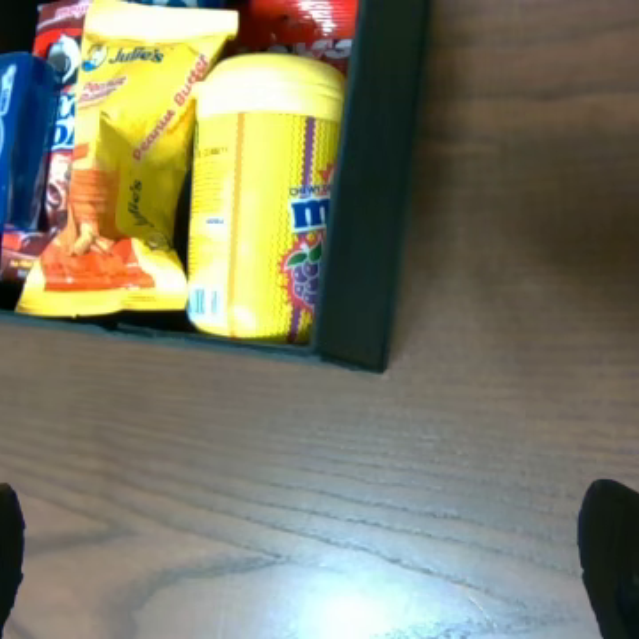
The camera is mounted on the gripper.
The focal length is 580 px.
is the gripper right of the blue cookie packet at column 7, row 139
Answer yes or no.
Yes.
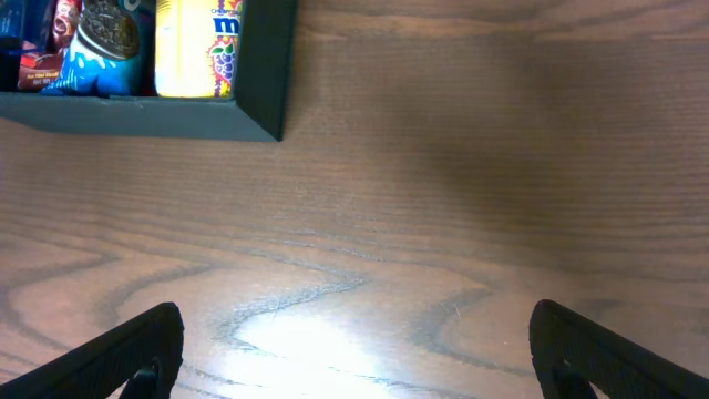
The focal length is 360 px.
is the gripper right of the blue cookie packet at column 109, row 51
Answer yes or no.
Yes.
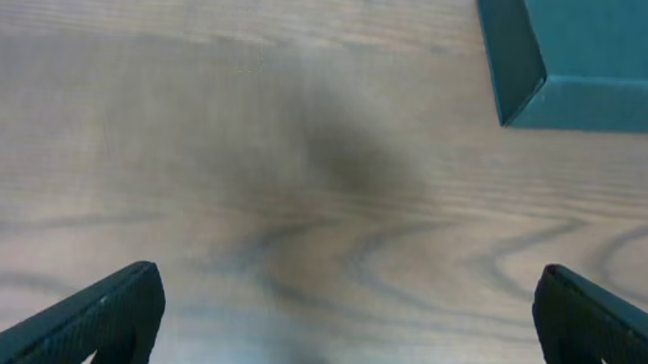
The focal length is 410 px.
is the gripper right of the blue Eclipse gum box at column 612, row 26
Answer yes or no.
No.
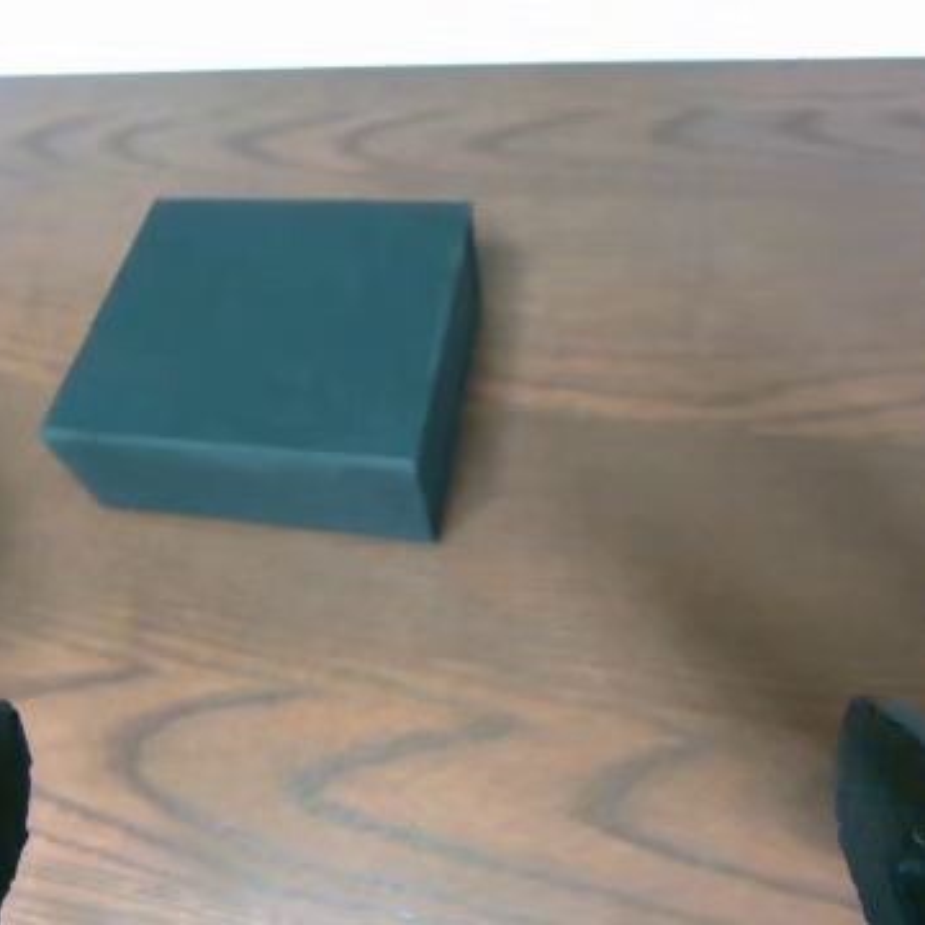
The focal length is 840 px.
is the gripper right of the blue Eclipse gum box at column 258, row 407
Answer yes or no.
Yes.
